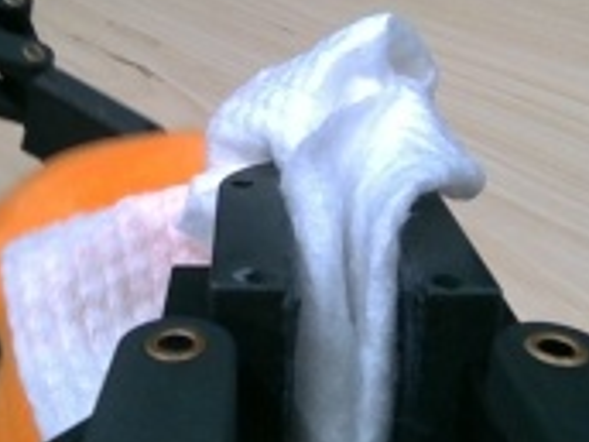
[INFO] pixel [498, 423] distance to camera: 7 cm.
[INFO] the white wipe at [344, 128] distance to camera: 9 cm.
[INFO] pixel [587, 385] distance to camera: 6 cm.
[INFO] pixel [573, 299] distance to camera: 26 cm.
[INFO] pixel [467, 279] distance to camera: 8 cm.
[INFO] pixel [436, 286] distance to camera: 8 cm.
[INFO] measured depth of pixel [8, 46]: 17 cm.
